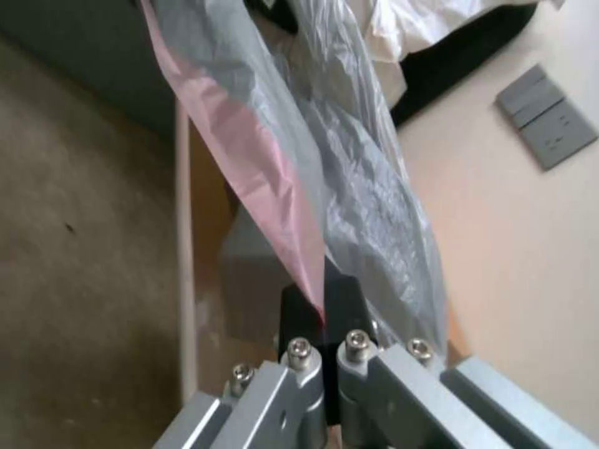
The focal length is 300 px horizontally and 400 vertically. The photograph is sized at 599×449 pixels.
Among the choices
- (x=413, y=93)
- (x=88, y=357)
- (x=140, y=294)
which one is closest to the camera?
(x=88, y=357)

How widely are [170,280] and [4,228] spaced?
0.27 metres

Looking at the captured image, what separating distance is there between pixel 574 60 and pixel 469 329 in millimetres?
472

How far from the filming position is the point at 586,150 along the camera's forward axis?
1.842ft

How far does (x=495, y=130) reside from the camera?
26.47 inches

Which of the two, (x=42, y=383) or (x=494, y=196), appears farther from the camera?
(x=494, y=196)

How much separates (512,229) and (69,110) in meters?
0.89

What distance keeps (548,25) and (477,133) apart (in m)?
0.23

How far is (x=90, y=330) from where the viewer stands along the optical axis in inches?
19.22

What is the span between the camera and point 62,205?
0.52 meters

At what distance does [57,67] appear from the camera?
59.0cm

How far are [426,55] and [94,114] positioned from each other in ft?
2.48

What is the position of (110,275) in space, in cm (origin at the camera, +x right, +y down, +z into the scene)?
(-34.6, 6.6, 54.8)

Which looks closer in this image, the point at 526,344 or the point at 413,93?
the point at 526,344

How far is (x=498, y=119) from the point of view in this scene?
0.68 metres

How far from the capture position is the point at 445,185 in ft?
2.30

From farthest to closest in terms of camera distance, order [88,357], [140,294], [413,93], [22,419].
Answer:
[413,93] > [140,294] > [88,357] > [22,419]

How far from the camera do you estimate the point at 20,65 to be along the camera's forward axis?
0.54 m

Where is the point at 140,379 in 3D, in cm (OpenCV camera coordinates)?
(-27.8, 19.8, 52.2)

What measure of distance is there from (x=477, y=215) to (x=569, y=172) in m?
0.16

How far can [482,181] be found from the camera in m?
0.66

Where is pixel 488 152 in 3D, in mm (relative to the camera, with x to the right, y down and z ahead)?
(417, -124, 668)

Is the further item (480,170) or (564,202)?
(480,170)
